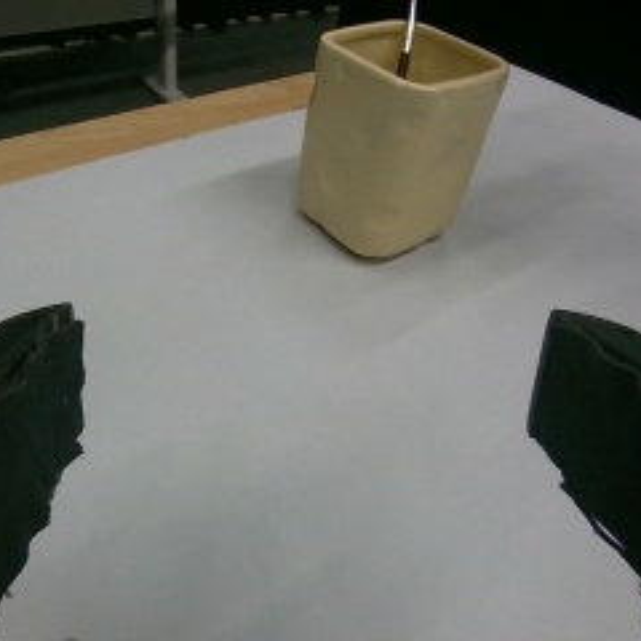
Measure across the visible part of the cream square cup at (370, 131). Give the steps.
Actual size ≈ 10.1 cm
Edge pixels: (312, 109), (474, 170)
Size in the image = sqrt((474 - 312)^2 + (170 - 109)^2) = 173 px
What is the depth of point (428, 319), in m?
0.323
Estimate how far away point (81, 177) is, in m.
0.394
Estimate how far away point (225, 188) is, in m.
0.400
